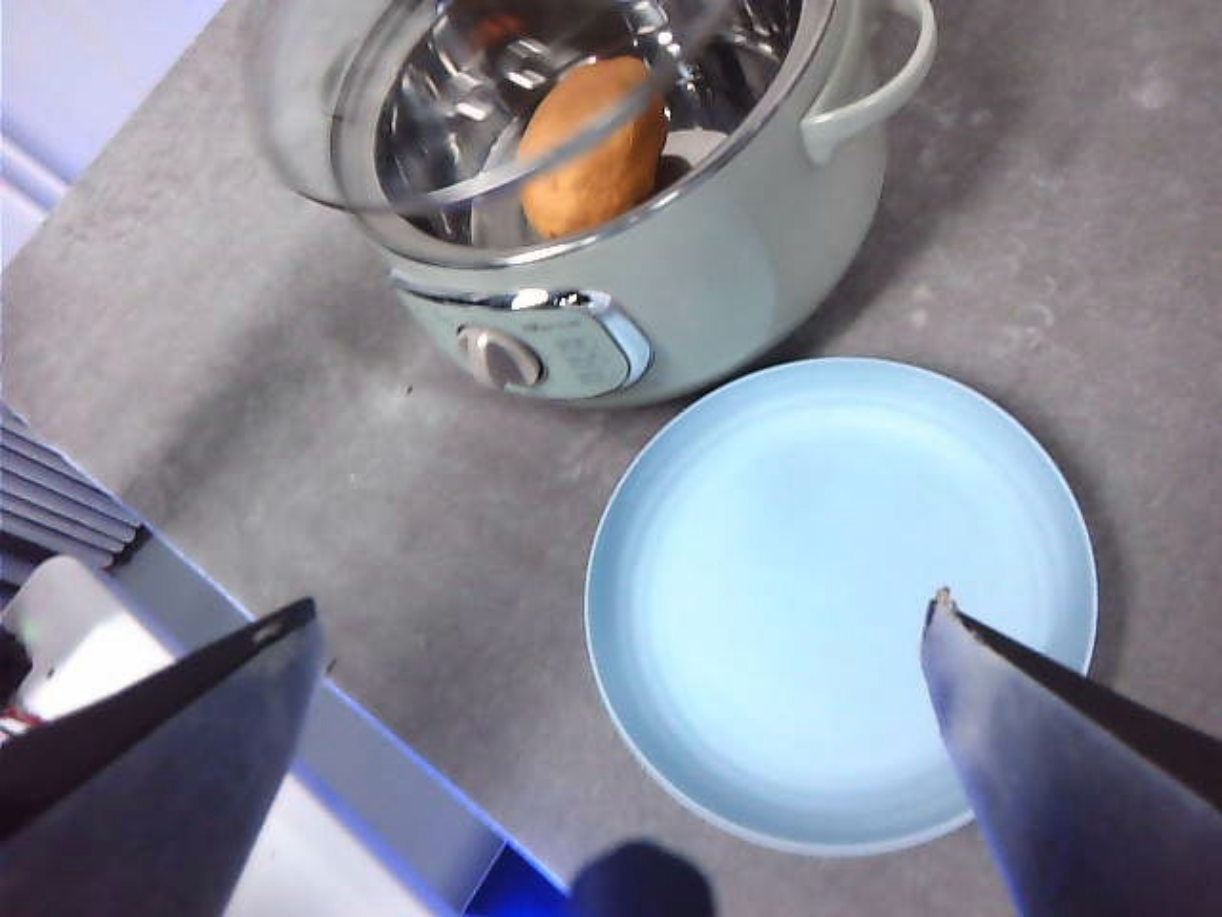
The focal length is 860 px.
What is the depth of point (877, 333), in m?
0.409
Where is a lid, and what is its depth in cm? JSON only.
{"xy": [443, 81], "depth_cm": 44.5}
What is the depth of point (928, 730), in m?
0.325
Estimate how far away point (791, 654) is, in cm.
35.5
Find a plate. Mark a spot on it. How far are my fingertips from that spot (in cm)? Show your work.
Where the fingertips would meet: pixel (625, 621), depth ~ 13.4 cm
Plate: pixel (778, 539), depth ~ 37.8 cm
Ahead = object depth - fingertip depth = 37.8 - 13.4 = 24.4 cm
Right of the fingertips ~ 6.7 cm
Down from the fingertips ~ 1.1 cm
Distance = sqrt(ahead**2 + right**2 + down**2) = sqrt(24.4**2 + 6.7**2 + 1.1**2) = 25.3 cm
